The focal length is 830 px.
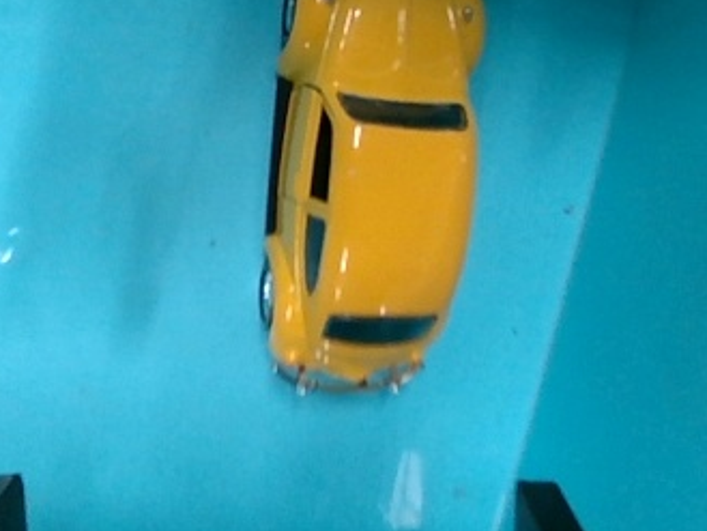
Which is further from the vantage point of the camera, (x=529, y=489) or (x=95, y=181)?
(x=95, y=181)

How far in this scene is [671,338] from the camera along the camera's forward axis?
0.207 m

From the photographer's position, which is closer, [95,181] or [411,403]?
[95,181]

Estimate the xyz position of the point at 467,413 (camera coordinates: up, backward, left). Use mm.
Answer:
(-42, -245, -33)

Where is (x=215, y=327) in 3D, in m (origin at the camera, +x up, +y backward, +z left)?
(-0.016, -0.216, 0.036)

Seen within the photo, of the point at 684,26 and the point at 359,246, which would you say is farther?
the point at 684,26

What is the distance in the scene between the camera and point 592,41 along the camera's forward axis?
0.233 meters

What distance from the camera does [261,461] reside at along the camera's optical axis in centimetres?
22.9

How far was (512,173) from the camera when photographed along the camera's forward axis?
9.19 inches

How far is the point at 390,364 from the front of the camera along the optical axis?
212mm

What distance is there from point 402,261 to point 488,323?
0.061 metres

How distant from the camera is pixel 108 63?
0.194 m

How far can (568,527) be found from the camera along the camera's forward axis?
0.436 feet

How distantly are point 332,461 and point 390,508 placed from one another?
0.080 feet

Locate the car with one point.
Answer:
[372, 168]

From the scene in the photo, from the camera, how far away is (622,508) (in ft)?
0.701

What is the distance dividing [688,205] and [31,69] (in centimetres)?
16.2

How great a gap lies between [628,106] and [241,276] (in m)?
0.118
